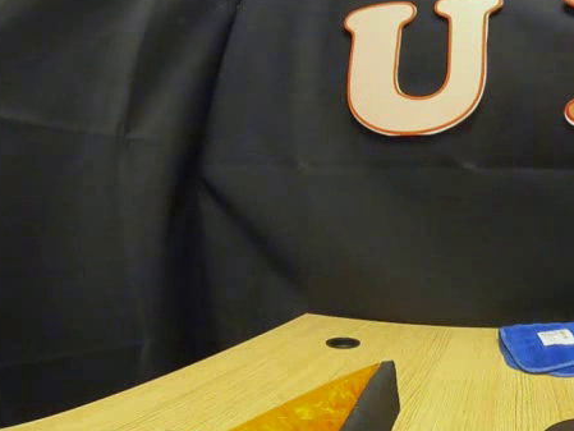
Judging by eye, the spot at pixel (321, 258) is 804mm from the camera.
The spot at pixel (347, 326) appears at a camera distance of 729mm.
The spot at pixel (325, 342) lies at roughly 655mm from the camera.
The camera's distance to the spot at pixel (191, 82) comes out to 925mm.
The real-world distance between the spot at pixel (325, 342) and the spot at pixel (321, 258) is approximately 204mm.
